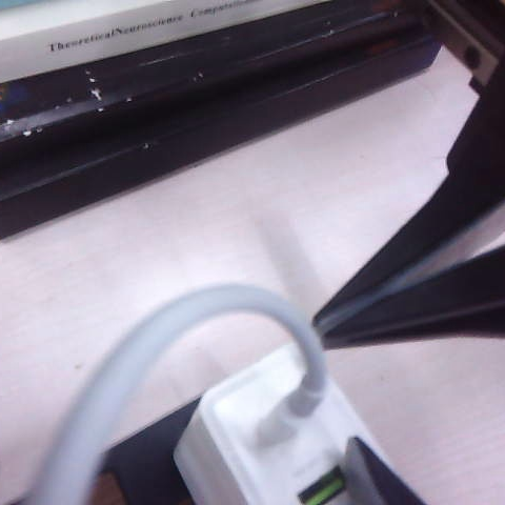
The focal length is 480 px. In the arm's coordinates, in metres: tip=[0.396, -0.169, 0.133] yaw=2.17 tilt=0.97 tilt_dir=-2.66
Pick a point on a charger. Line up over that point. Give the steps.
Charger: pixel (274, 442)
Going straight down, the gripper lands at: (144, 463)
Error right in the image ≈ 0.024 m
Error up in the image ≈ 0.002 m
Image right, in the arm's axes = (cos(yaw), sin(yaw)) = (cos(2.17), sin(2.17)) = (-0.564, 0.826)
Image up, in the arm's axes = (-sin(yaw), cos(yaw)) = (-0.826, -0.564)
Move = error right × image right + error up × image up = 0.024 × (-0.564, 0.826) + 0.002 × (-0.826, -0.564) = (-0.015, 0.019) m
Target = tip + move = (0.396, -0.169) + (-0.015, 0.019) = (0.381, -0.150) m
Length of the move = √((-0.015)² + 0.019²) = 0.024 m
Lined up before moving (within 0.02 m)? 0.024 ≥ 0.02, so no
